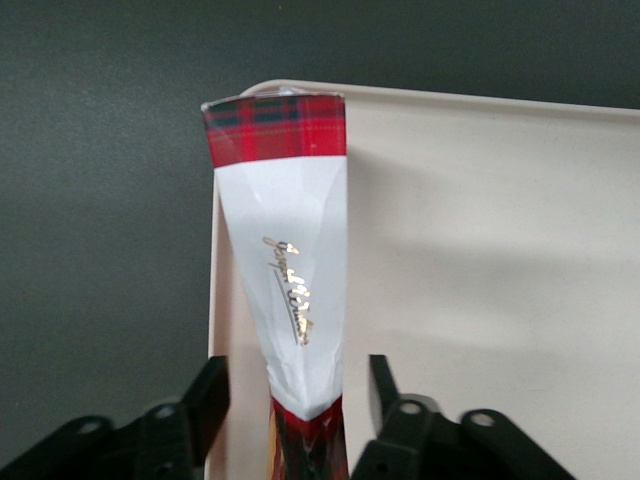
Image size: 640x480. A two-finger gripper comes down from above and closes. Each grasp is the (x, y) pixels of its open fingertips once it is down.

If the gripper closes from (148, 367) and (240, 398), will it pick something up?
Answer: No

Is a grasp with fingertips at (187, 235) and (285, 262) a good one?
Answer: No

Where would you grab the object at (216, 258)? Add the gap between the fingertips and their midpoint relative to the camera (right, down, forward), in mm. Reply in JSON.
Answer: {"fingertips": [[192, 285], [242, 288]], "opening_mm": 28, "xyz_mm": [-59, 23, 217]}

